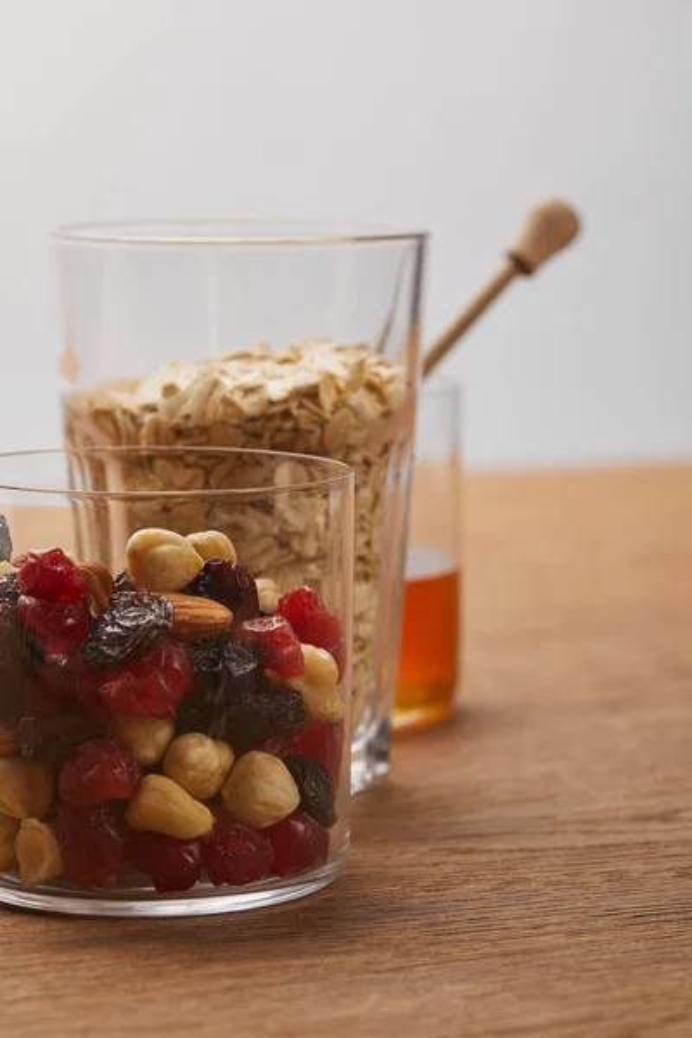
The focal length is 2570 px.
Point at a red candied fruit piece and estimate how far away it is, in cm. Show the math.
Location: (146, 684)
Edges: (85, 706), (191, 668)
Span in pixels = sqrt((191 - 85)**2 + (706 - 668)**2) = 113 px
Real span ~ 2.3 cm
Distance from the camera = focal length * real span / span in pixels = 2570 * 2.3 / 113 = 52.3 cm
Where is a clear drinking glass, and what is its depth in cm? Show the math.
Location: (262, 381)
Edges: (147, 225), (386, 770)
Span in pixels = sqrt((386 - 147)**2 + (770 - 225)**2) = 595 px
Real span ~ 14.5 cm
Distance from the camera = focal length * real span / span in pixels = 2570 * 14.5 / 595 = 62.6 cm
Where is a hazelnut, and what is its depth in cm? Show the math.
Location: (166, 810)
Edges: (132, 798), (211, 826)
Span in pixels = sqrt((211 - 132)**2 + (826 - 798)**2) = 84 px
Real span ~ 1.7 cm
Distance from the camera = focal length * real span / span in pixels = 2570 * 1.7 / 84 = 52.0 cm
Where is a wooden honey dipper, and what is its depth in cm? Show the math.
Location: (518, 260)
Edges: (422, 372), (570, 206)
Span in pixels = sqrt((570 - 422)**2 + (372 - 206)**2) = 222 px
Real span ~ 6.1 cm
Distance from the camera = focal length * real span / span in pixels = 2570 * 6.1 / 222 = 70.6 cm
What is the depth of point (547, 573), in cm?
92.1
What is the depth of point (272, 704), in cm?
53.4
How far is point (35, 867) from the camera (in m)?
0.537
